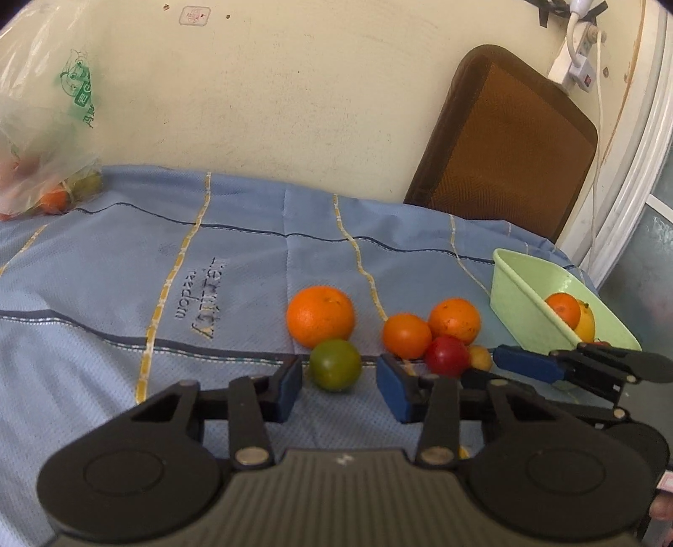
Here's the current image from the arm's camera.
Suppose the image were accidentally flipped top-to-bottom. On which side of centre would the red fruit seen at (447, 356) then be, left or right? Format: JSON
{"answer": "right"}
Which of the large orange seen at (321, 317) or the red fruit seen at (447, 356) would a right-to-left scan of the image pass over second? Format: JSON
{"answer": "the large orange"}
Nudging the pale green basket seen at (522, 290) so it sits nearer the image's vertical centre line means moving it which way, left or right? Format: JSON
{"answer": "left"}
